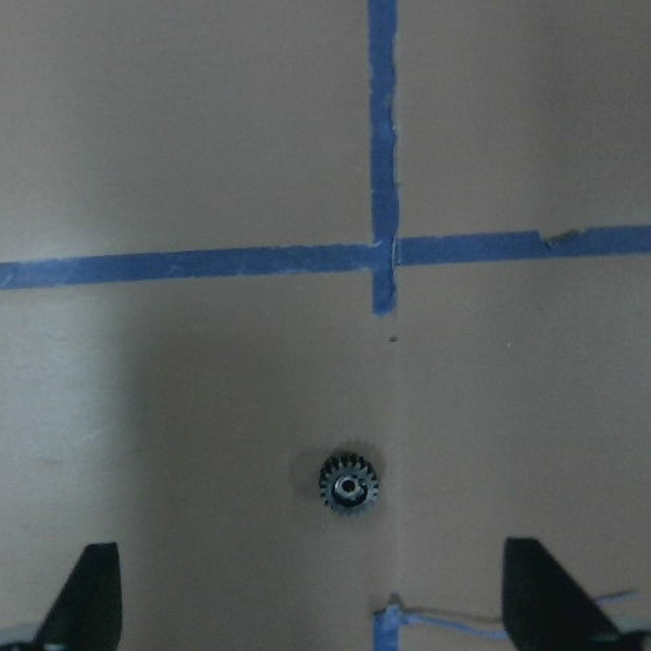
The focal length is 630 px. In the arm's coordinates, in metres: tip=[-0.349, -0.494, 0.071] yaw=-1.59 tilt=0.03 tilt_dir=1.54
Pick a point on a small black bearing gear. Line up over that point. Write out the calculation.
Small black bearing gear: at (346, 480)
Where the gripper would land: (299, 454)
Error right in the image ≈ 0.017 m
Error up in the image ≈ -0.008 m
Image right, in the arm's axes = (cos(yaw), sin(yaw)) = (cos(-1.59), sin(-1.59)) = (-0.019, -1.000)
Image up, in the arm's axes = (-sin(yaw), cos(yaw)) = (1.000, -0.019)
Move = error right × image right + error up × image up = 0.017 × (-0.019, -1.000) + (-0.008) × (1.000, -0.019) = (-0.008, -0.017) m
New position = tip + move = (-0.349, -0.494) + (-0.008, -0.017) = (-0.357, -0.511) m
Distance to move = √((-0.008)² + (-0.017)²) = 0.019 m
Lined up to begin with (within 0.02 m)? 0.019 < 0.02, so yes
